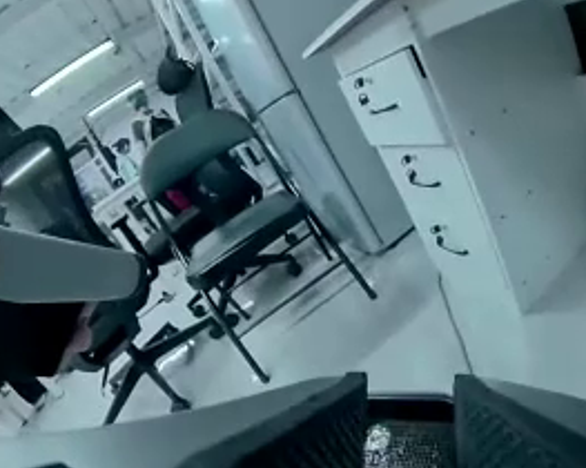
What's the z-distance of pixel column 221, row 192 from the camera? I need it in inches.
Roughly 58 in

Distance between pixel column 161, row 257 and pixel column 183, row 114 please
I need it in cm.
Roughly 71 cm

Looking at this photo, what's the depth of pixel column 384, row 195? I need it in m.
Roughly 1.19 m

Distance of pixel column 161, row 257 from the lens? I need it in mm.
Roughly 1418 mm

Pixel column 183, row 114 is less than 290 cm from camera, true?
Yep

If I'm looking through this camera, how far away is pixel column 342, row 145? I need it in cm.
Roughly 110 cm

